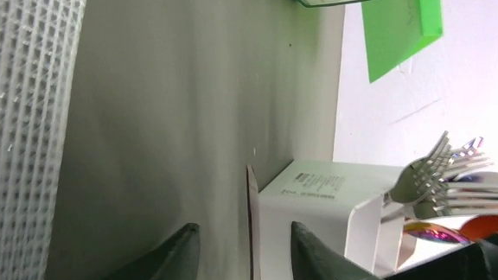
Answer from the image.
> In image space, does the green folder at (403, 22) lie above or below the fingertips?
Above
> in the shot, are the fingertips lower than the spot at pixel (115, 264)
No
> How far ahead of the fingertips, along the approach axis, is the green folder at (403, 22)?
15.7 cm
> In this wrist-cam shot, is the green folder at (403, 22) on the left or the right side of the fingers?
Right
